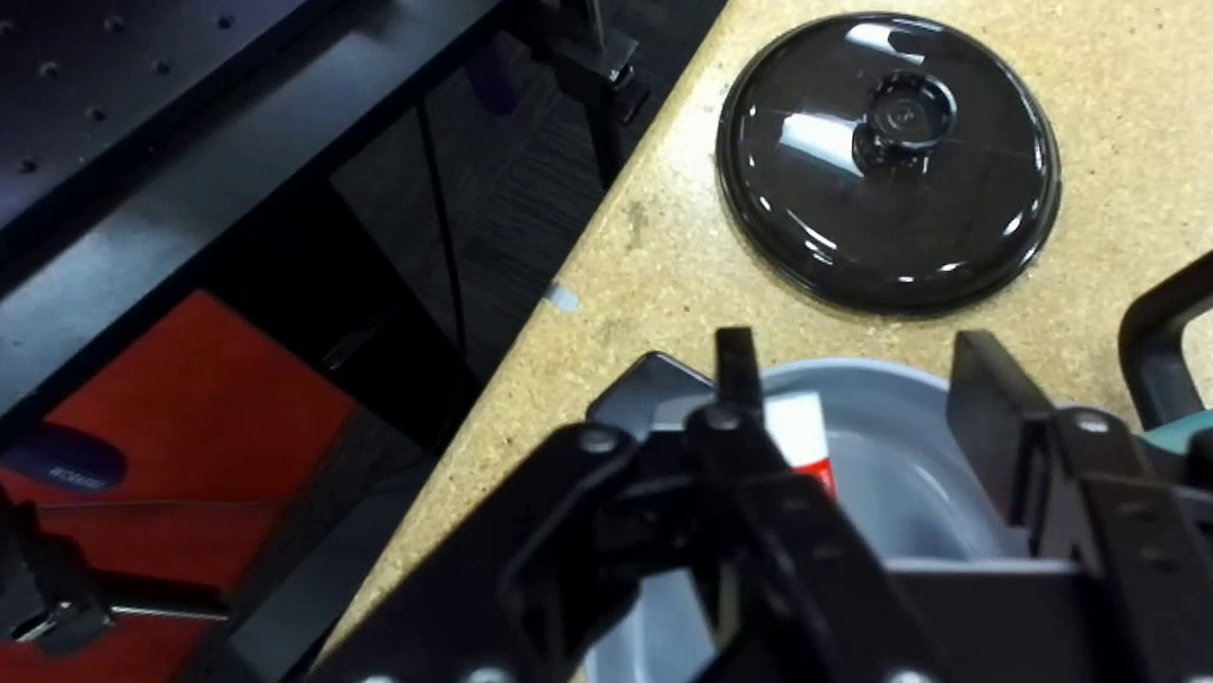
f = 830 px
1. Does the black lid seen at x=890, y=175 measure less than 20 centimeters from side to side? Format: JSON
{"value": true}
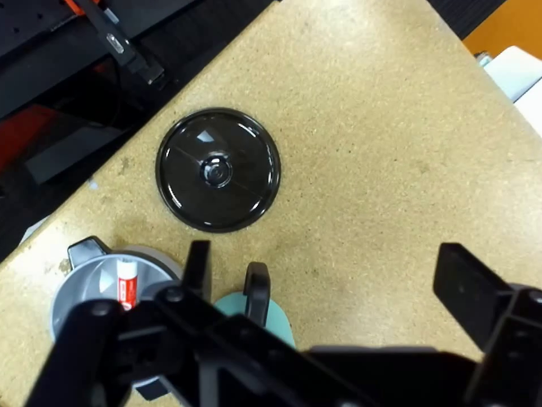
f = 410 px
2. Does the whole lid seen at x=244, y=193 measure less than 6 centimeters from side to side? Format: JSON
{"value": false}
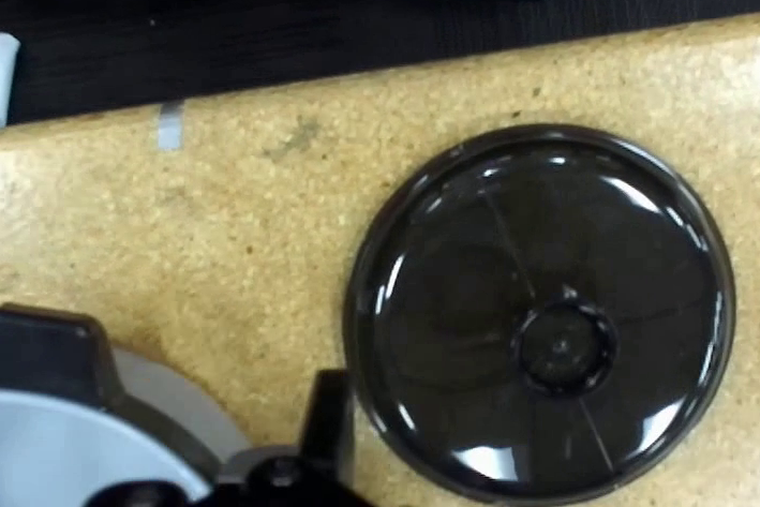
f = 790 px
3. Does the lid seen at x=539, y=315 measure less than 7.9 centimeters from side to side? Format: JSON
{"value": false}
